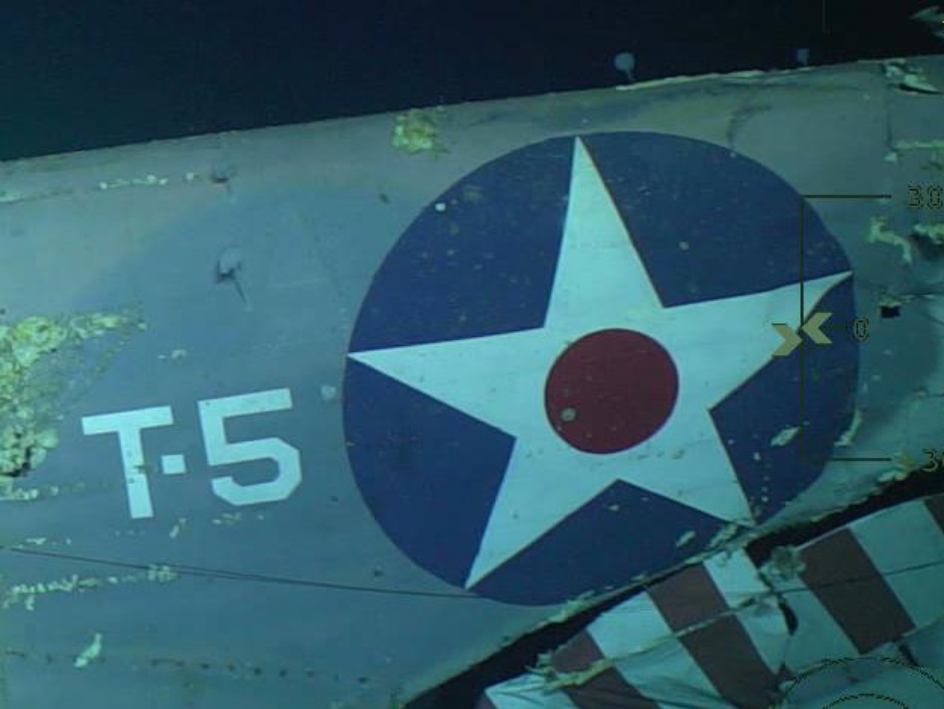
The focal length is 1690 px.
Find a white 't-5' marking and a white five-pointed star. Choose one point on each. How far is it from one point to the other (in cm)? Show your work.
White 't-5' marking: pixel (212, 448), depth ≈ 382.3 cm
White five-pointed star: pixel (571, 316), depth ≈ 384.5 cm
Offset in the image plane ≈ 86.7 cm
Depth offset = 384.5 - 382.3 = 2.2 cm
Distance = √(offset in the image plane² + depth offset²) = √(86.7² + 2.2²) = 86.7 cm
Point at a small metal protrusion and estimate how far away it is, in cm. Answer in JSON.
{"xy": [231, 271], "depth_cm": 382.9}
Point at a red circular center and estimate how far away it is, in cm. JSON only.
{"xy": [610, 390], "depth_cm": 386.7}
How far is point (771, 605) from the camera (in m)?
3.954
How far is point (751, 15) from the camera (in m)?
4.215
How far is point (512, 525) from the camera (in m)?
3.885
